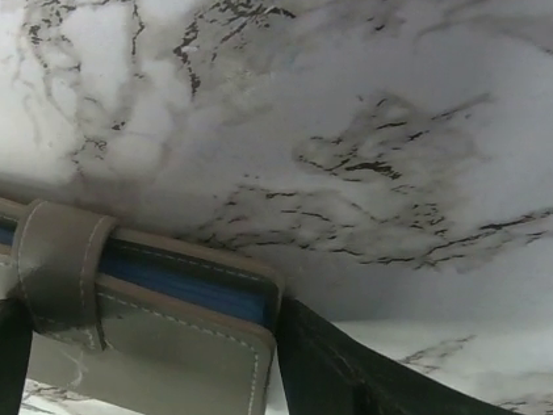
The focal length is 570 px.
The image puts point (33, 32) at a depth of 4.5 inches.
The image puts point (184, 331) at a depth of 4.9 inches.
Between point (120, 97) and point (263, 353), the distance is 2.5 inches.
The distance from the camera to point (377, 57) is 4.2 inches.
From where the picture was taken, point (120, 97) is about 4.7 inches away.
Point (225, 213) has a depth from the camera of 5.3 inches.
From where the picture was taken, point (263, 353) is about 4.9 inches away.
